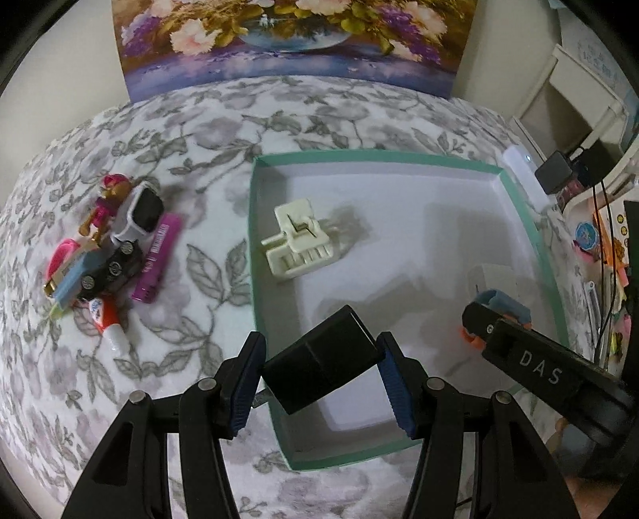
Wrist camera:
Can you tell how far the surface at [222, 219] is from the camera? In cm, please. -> 19.7cm.
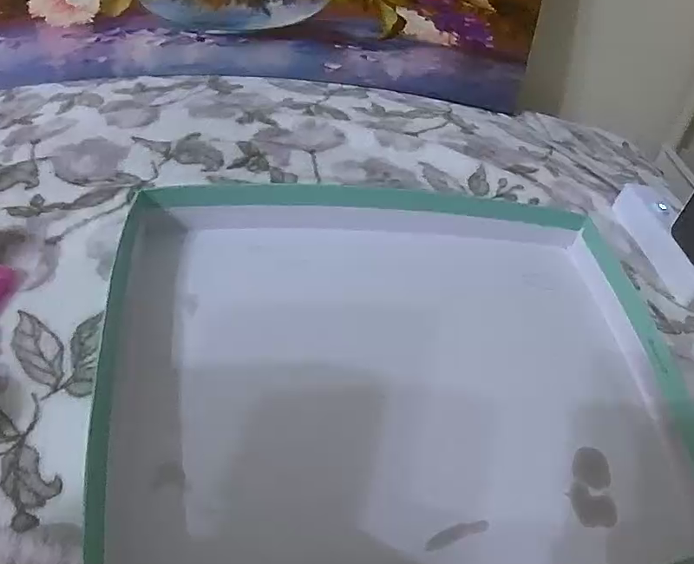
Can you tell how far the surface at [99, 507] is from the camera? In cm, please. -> 16.6cm.
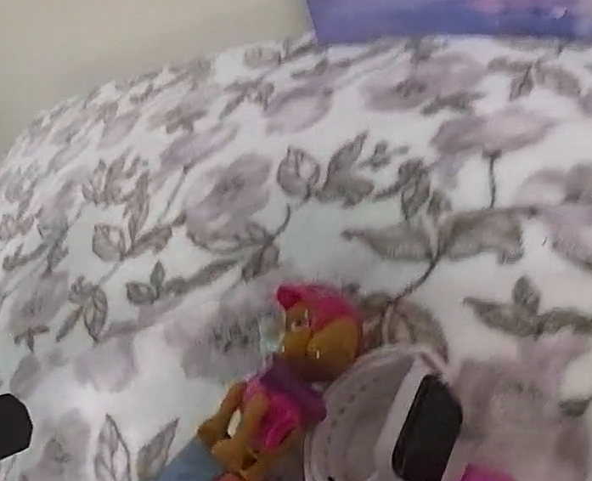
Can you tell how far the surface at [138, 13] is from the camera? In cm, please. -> 52.7cm.
